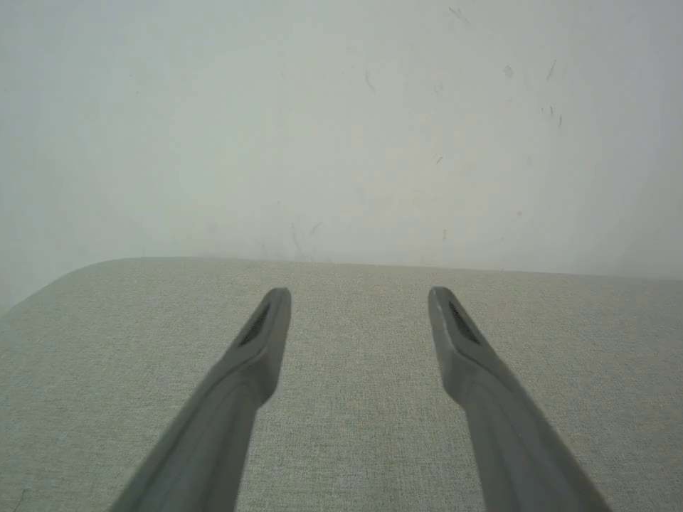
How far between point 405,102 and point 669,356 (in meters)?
0.436

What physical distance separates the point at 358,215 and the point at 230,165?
0.739 feet

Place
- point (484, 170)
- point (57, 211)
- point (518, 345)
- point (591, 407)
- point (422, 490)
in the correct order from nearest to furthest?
point (422, 490)
point (591, 407)
point (518, 345)
point (484, 170)
point (57, 211)

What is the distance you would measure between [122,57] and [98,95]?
0.074 meters

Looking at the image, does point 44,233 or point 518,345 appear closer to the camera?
point 518,345

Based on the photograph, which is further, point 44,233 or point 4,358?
point 44,233

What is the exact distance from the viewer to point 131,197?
2.038ft

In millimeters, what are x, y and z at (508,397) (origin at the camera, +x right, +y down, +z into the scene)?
(30, 26, 62)

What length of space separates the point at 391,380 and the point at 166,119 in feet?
1.702

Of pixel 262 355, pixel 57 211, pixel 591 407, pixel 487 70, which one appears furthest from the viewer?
pixel 57 211

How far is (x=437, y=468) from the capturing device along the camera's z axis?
0.203 metres

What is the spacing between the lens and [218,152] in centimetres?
57.0

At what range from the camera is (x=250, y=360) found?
78 millimetres

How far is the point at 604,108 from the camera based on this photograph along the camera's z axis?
1.586ft

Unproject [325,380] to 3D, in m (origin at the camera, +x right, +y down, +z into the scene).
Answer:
(-0.012, 0.093, 0.265)

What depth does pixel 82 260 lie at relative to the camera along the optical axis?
69.3cm

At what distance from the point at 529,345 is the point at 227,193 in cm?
50.8

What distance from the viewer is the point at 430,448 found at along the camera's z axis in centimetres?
21.3

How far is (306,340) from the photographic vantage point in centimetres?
31.0

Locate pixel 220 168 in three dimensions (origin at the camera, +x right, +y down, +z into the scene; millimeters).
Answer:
(-197, -143, 582)

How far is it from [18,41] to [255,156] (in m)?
0.369

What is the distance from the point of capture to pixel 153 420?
0.246m
